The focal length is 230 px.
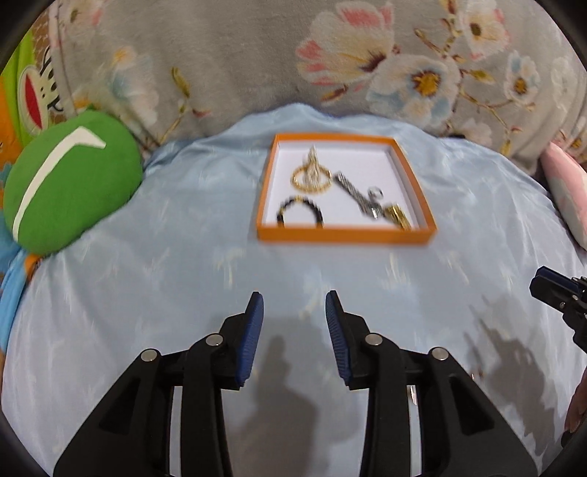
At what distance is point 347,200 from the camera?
29.3 cm

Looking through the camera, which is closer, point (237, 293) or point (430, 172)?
point (237, 293)

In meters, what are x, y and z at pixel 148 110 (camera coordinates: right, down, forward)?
(-0.295, -0.260, 0.332)

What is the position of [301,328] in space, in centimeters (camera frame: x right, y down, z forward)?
(0.7, 7.7, 18.1)

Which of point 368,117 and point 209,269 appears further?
point 368,117

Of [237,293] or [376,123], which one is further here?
[376,123]

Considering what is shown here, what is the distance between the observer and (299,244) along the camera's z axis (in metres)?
0.248

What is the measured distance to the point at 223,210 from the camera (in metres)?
0.288

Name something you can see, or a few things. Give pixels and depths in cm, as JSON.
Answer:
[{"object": "orange tray", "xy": [345, 233], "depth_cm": 23.4}]

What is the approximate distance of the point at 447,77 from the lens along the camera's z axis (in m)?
0.289

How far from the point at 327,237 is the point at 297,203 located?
7.6 centimetres

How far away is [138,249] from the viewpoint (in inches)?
9.50

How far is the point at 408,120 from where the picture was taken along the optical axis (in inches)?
15.45

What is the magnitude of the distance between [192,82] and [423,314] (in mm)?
490

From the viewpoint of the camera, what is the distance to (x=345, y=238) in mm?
240

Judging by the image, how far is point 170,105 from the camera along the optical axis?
0.340 m

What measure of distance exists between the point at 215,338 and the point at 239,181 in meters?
0.288

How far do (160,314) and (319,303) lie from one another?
156 mm
